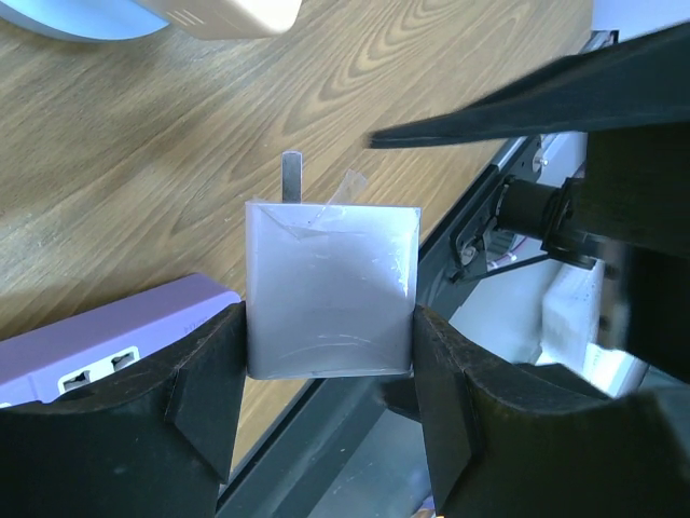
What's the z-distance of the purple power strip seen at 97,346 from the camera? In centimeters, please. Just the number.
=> 17.9
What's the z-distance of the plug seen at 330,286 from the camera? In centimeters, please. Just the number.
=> 13.0
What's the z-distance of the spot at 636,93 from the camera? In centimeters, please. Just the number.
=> 8.9
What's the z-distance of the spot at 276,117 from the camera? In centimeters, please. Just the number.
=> 25.1
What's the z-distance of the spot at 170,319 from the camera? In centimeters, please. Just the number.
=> 20.5
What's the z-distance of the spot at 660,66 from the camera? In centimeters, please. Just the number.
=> 8.6
